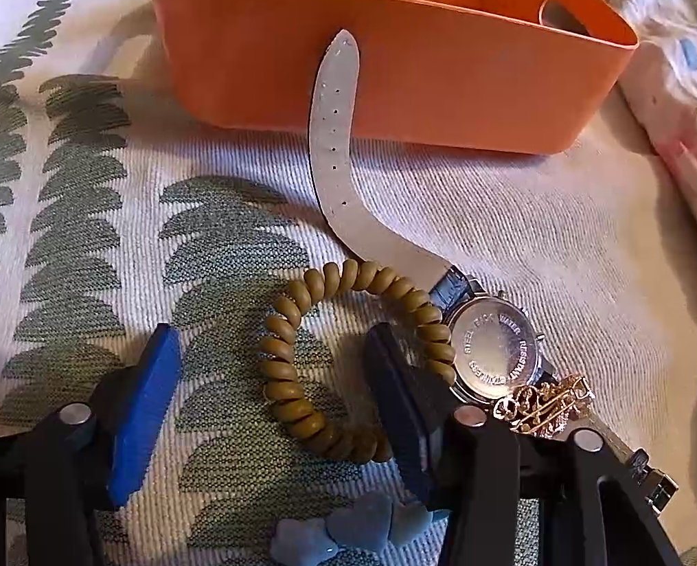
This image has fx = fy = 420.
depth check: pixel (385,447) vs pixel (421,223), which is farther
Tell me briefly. Pixel (421,223) is further away.
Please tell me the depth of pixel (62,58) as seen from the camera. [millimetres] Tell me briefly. Looks like 178 mm.
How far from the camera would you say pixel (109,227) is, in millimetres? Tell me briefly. Pixel (109,227) sits about 130 mm away.
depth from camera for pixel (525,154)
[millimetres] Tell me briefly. Looks like 174 mm.
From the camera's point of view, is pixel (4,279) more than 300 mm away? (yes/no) no
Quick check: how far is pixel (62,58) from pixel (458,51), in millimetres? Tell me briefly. 217 mm or so.
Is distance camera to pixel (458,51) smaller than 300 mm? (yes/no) yes
